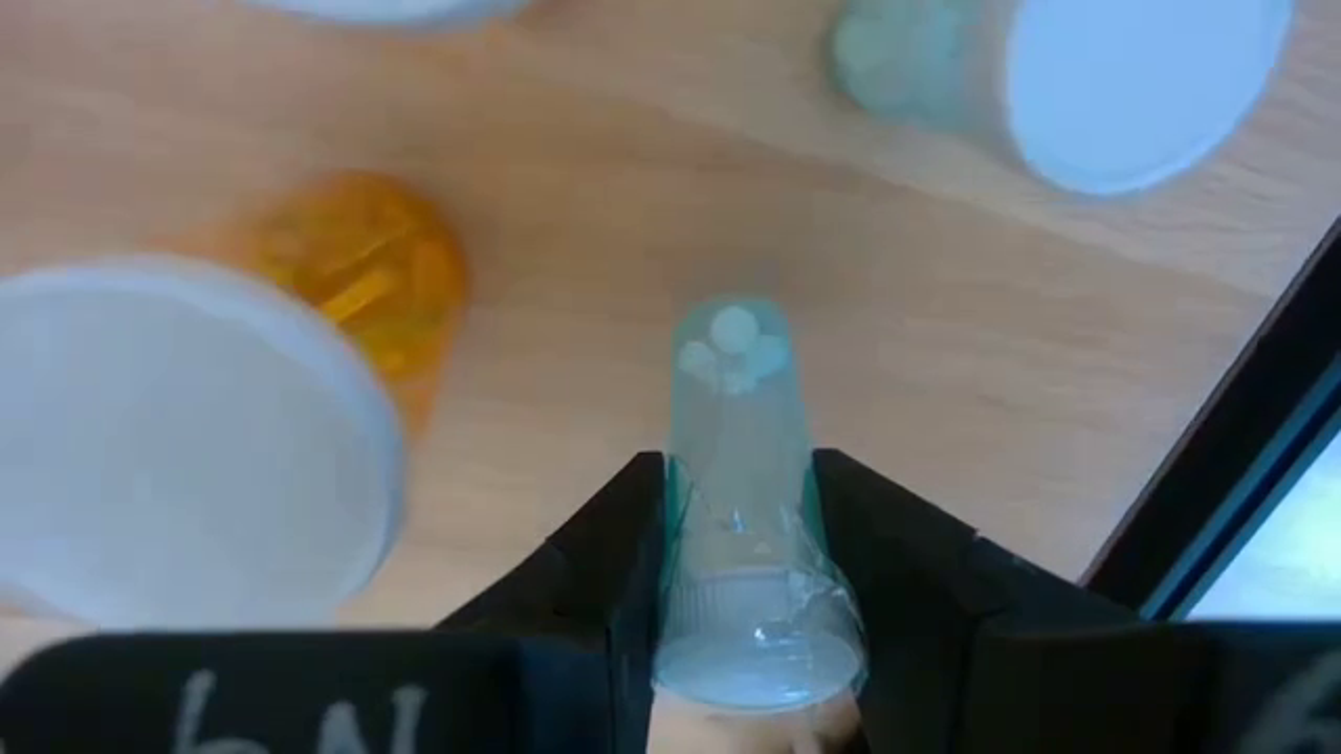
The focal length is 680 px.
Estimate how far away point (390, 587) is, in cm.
15.7
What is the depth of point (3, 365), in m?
0.060
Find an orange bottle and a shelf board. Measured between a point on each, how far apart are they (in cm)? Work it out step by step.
Orange bottle: pixel (357, 273), depth: about 11.3 cm
Shelf board: pixel (629, 189), depth: about 12.0 cm
Difference across the image: about 4.8 cm
Depth difference = 12.0 - 11.3 = 0.7 cm
Straight-line distance = sqrt(difference across the image^2 + depth difference^2) = sqrt(4.8^2 + 0.7^2) = 4.9 cm
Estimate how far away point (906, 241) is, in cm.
13.0
